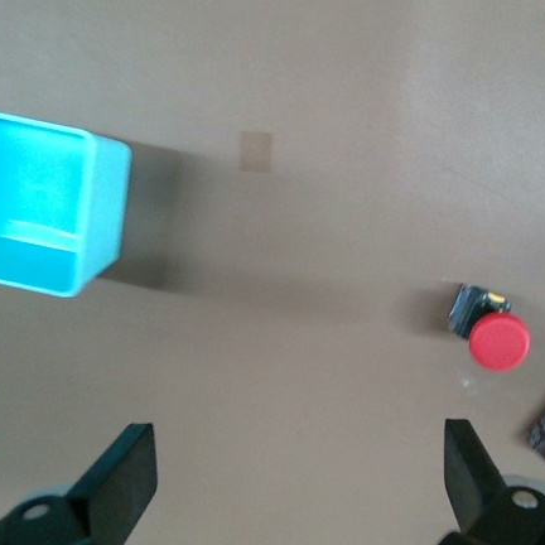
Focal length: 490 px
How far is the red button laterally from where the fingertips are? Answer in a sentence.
It's 4.5 in right.
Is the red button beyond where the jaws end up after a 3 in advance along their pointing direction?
Yes
